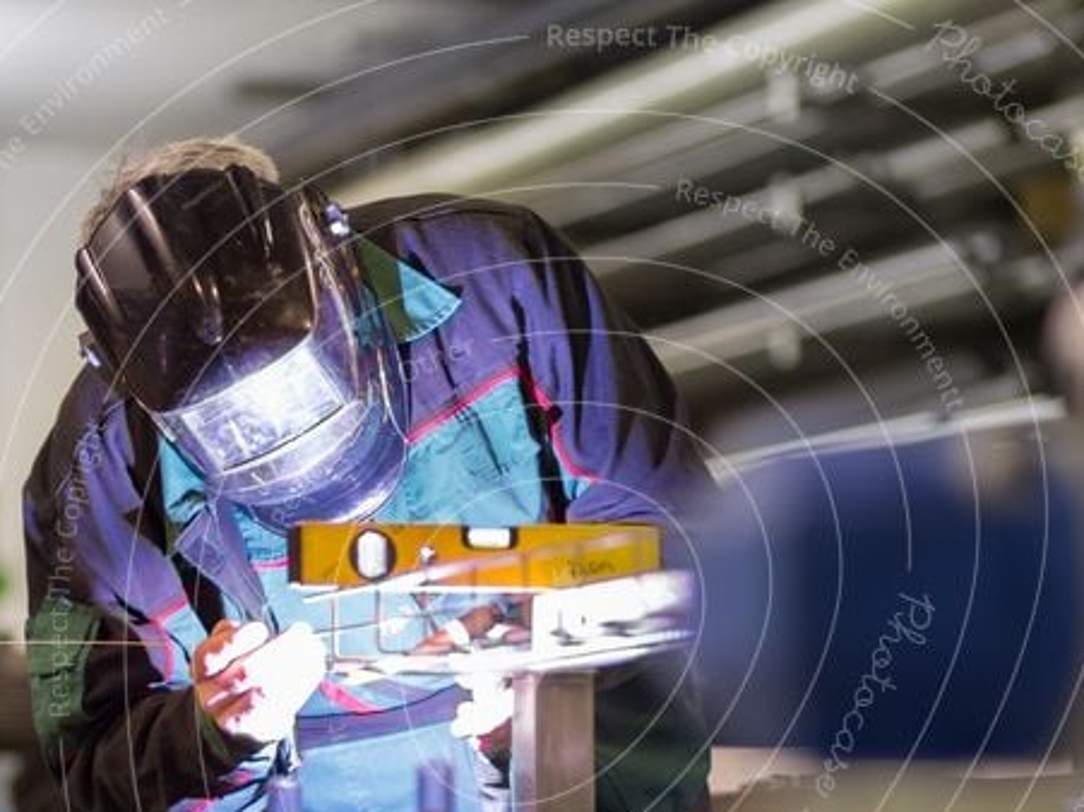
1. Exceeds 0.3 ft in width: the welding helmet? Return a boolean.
True
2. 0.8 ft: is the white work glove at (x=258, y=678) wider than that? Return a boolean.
False
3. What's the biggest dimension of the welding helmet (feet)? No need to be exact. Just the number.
1
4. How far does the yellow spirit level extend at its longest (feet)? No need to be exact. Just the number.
1
